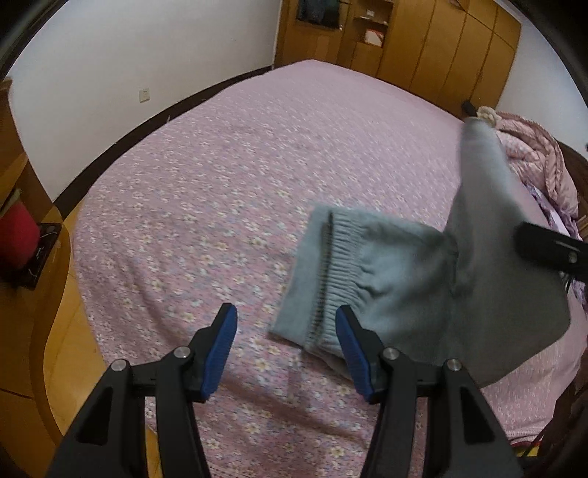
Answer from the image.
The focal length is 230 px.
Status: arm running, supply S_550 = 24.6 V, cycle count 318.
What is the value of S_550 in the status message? S_550 is 24.6 V.
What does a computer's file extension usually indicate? The file's type or format
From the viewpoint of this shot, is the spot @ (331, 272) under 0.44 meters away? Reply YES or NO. YES.
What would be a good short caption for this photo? Gripper handling grey clothing on a bed
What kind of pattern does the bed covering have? It has a small, dense floral print in pinkish and muted tones.
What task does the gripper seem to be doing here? It seems to be handling or folding a grey garment on a bed.
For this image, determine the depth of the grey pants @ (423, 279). 0.205 meters.
